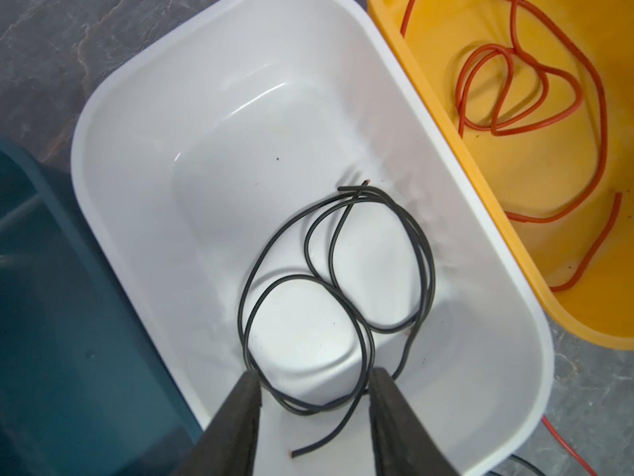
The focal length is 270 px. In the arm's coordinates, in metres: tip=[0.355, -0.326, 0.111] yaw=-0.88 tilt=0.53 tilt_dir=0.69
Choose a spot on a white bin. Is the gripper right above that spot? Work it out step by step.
White bin: at (122, 103)
Going straight down, the gripper lands at: (307, 321)
Error right in the image: about -0.094 m
Error up in the image: about 0.115 m
Image right, in the arm's axes = (cos(yaw), sin(yaw)) = (cos(-0.88), sin(-0.88)) = (0.637, -0.771)
Image up, in the arm's axes = (-sin(yaw), cos(yaw)) = (0.771, 0.637)
Move = error right * image right + error up * image up = -0.094 * (0.637, -0.771) + 0.115 * (0.771, 0.637) = (0.029, 0.146) m
New position = tip + move = (0.355, -0.326) + (0.029, 0.146) = (0.384, -0.180) m
Distance to move = sqrt(0.029^2 + 0.146^2) = 0.149 m
Lined up (within 0.02 m)? 0.149 >= 0.02, so no
